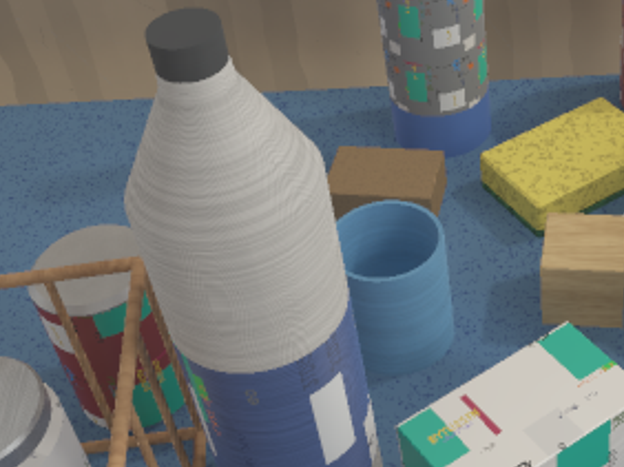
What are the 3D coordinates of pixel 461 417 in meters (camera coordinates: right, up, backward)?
(0.078, -0.096, -0.596)

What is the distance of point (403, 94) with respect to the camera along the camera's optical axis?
846mm

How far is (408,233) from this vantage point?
28.67 inches

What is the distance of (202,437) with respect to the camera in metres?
0.701

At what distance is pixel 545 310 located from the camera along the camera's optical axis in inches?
28.46

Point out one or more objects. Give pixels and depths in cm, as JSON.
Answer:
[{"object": "box", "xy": [386, 178], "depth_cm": 81.5}]

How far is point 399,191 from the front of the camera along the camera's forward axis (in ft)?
2.631

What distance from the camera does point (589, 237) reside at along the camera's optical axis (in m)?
0.710

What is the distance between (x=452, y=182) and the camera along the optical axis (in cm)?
85.0

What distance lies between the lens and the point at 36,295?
2.183 ft
